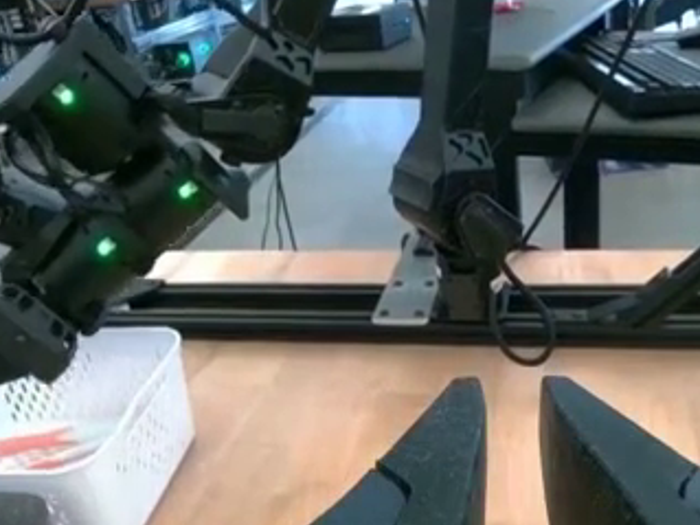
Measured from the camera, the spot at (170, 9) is 196 inches away.
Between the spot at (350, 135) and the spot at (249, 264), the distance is 127 inches.
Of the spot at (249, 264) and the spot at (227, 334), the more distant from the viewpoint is the spot at (249, 264).
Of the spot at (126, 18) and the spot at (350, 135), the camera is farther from the spot at (126, 18).
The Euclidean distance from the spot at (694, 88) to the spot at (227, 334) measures 25 inches.
